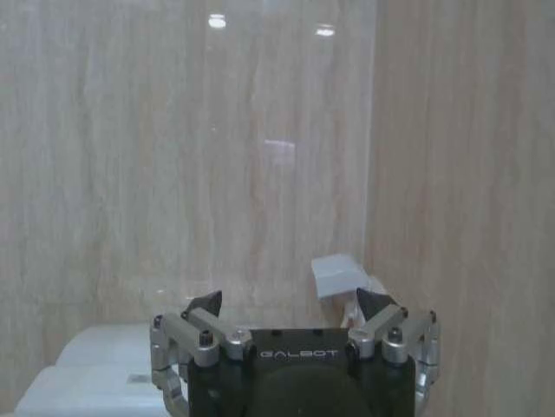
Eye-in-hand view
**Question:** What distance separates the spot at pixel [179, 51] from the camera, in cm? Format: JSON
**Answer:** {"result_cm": 66.6}

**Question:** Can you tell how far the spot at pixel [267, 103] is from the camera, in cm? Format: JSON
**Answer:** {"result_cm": 68.6}

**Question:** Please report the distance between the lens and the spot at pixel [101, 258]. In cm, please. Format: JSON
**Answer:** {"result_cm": 70.5}

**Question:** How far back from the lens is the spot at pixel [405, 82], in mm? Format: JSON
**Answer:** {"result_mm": 536}

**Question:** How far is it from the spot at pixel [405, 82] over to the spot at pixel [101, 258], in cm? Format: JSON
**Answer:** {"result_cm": 76.5}

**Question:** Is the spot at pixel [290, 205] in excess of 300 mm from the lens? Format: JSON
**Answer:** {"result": true}

